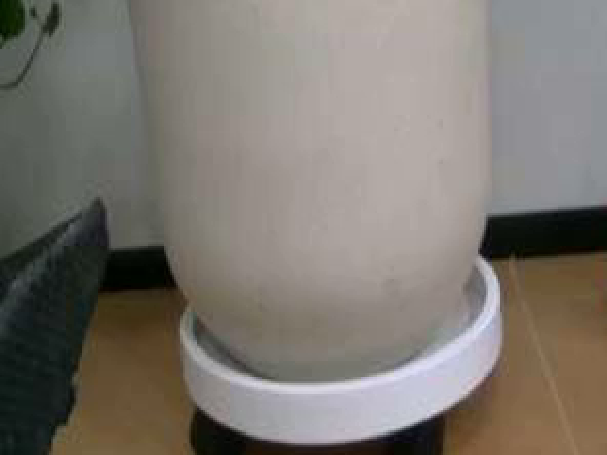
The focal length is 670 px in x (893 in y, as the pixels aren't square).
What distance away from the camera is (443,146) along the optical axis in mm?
633

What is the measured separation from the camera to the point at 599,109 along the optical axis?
1070 millimetres

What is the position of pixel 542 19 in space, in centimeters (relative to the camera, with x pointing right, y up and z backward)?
(38.8, 25.2, -105.2)

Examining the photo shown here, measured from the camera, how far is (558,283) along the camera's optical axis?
102.6 centimetres

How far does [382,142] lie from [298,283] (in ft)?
0.419

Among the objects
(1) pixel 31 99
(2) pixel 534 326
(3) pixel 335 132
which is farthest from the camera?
(1) pixel 31 99

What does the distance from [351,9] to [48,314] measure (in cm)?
51.0

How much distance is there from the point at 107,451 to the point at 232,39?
44.4 centimetres

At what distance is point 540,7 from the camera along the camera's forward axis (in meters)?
1.048

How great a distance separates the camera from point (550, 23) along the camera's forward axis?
1.051m

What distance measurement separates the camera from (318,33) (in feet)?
1.901

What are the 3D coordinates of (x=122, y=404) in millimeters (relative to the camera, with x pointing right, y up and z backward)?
(-246, -182, -915)

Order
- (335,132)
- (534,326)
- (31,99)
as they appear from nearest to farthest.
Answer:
1. (335,132)
2. (534,326)
3. (31,99)

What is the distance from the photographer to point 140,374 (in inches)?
38.63

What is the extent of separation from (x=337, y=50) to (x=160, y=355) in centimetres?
56.9

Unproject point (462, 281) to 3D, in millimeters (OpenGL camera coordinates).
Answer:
(170, -43, -698)

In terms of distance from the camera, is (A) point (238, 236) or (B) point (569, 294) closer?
(A) point (238, 236)

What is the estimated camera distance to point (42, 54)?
1197mm

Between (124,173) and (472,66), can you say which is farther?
(124,173)

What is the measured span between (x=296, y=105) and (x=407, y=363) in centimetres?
24.4

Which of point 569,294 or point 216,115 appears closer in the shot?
point 216,115

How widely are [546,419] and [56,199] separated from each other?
91.5 cm

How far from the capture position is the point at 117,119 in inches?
47.29
